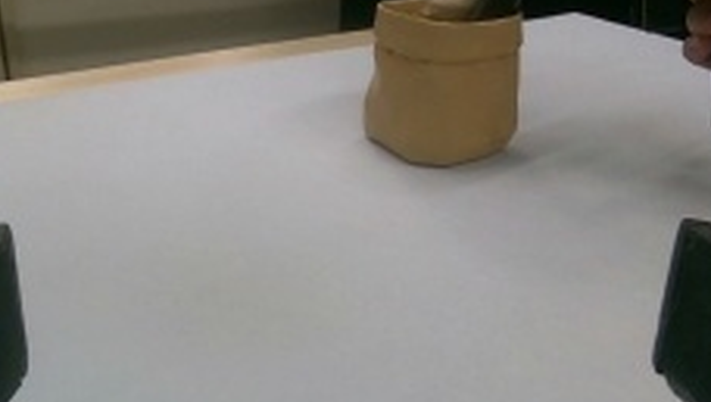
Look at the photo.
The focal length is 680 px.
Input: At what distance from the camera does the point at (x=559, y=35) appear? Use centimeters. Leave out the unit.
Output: 62.7
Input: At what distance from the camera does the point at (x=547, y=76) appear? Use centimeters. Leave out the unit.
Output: 52.5
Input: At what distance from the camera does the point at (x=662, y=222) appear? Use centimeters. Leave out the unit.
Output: 34.0
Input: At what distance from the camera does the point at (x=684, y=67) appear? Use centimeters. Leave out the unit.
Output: 57.3
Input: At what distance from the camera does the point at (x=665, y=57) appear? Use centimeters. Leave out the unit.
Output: 59.3
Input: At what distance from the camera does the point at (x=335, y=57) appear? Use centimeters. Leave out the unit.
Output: 52.5
